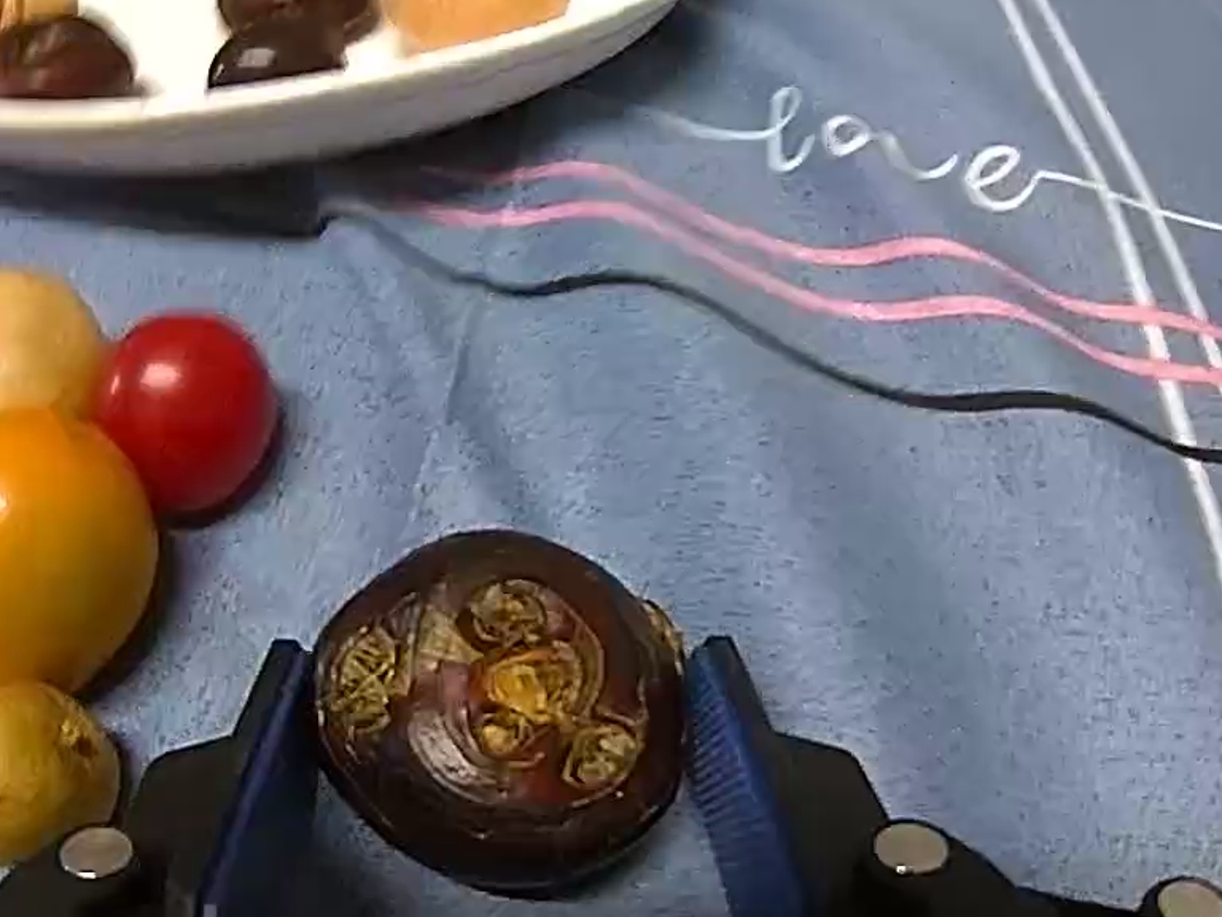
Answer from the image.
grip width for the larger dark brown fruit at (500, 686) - 4.4 centimetres
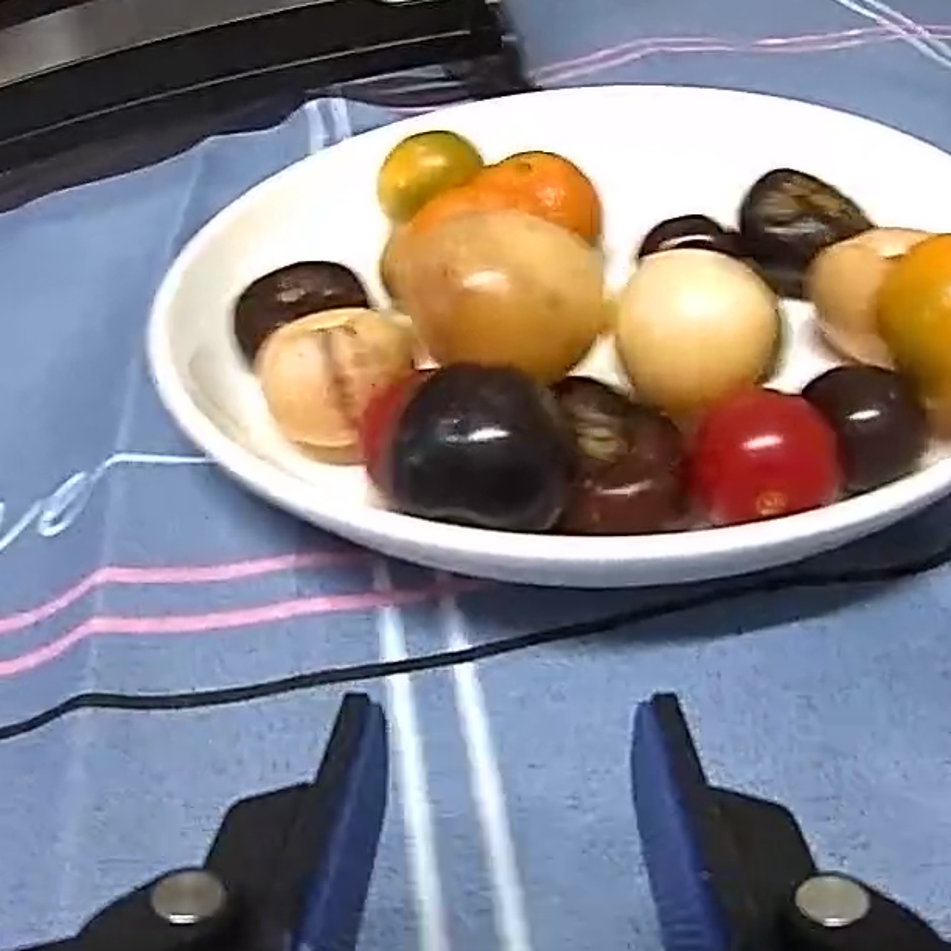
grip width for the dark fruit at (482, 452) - 3.3 centimetres
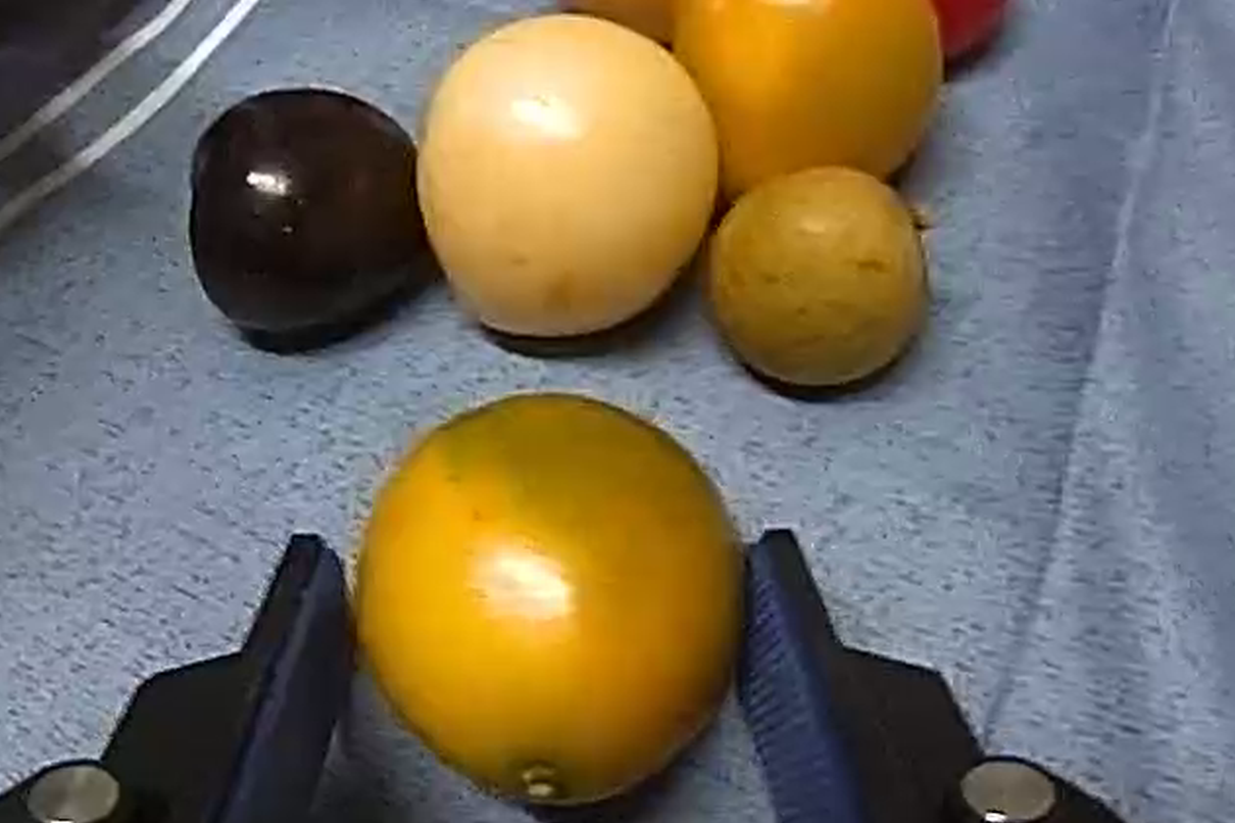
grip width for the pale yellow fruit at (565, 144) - 3.6 centimetres
